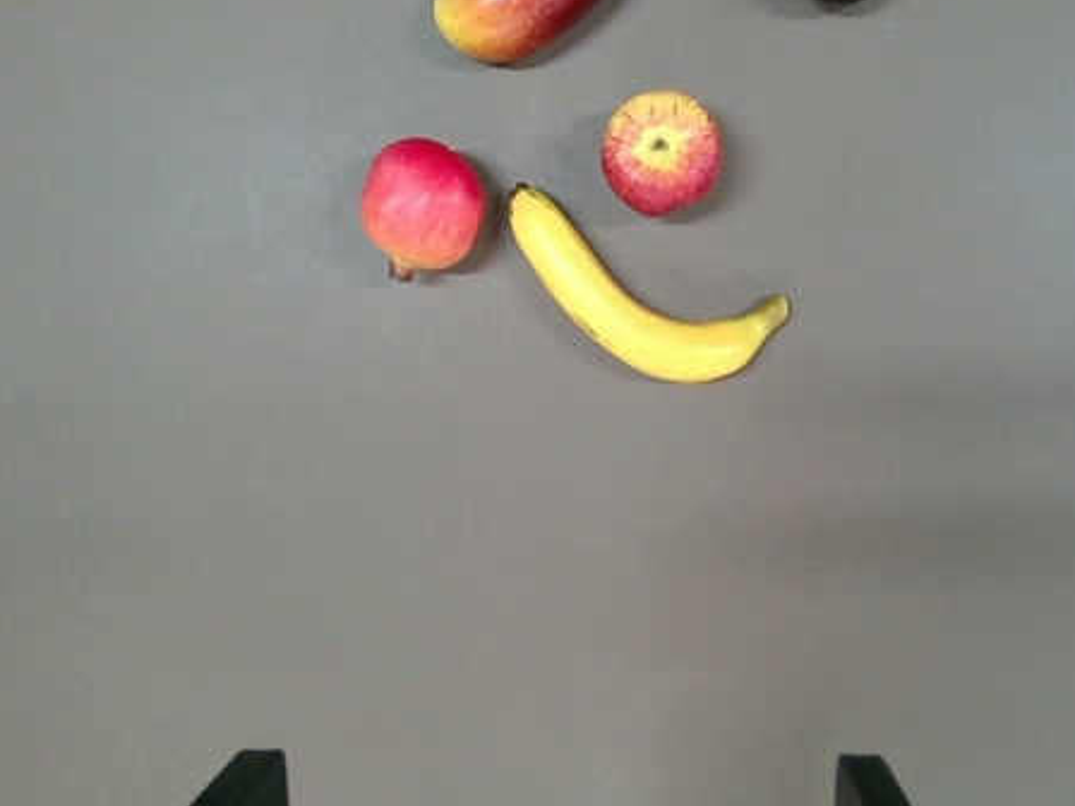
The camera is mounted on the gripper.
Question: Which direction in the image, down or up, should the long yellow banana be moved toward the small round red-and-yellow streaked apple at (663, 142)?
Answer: up

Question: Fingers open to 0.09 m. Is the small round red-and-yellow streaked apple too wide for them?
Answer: no

